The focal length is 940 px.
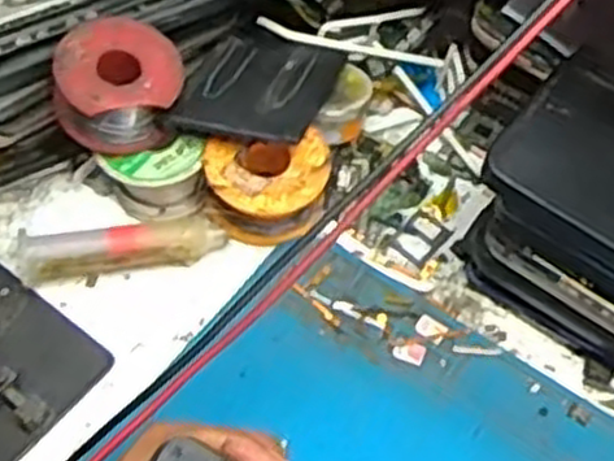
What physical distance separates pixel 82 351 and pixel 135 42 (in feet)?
0.437

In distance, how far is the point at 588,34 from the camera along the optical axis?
1.349 feet

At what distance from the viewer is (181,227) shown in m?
0.401

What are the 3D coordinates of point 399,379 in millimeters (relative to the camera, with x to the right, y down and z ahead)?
(38, 61, 383)

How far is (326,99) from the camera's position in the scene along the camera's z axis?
0.430 meters

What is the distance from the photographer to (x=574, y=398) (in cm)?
38.1

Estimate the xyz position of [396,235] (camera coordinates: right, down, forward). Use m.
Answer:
(0.040, 0.002, 0.423)

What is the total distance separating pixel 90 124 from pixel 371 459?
0.185m

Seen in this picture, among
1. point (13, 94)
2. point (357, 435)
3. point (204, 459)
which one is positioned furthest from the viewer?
point (13, 94)

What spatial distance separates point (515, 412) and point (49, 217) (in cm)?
22.3

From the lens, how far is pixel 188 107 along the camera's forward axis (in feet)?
1.338

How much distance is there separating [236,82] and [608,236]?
0.176m

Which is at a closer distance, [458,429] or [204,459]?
[204,459]

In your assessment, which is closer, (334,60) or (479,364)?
(479,364)

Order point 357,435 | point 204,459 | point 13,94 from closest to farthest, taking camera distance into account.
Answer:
point 204,459 < point 357,435 < point 13,94

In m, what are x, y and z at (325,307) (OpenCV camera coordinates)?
(0.008, 0.033, 0.399)

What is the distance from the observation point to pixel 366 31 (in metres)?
0.462

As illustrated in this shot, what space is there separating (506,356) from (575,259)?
0.060 metres

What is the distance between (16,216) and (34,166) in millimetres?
25

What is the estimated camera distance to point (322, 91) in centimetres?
42.8

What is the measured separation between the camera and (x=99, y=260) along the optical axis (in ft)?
1.301

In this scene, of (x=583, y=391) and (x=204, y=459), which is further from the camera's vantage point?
(x=583, y=391)

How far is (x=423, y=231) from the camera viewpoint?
0.425 m
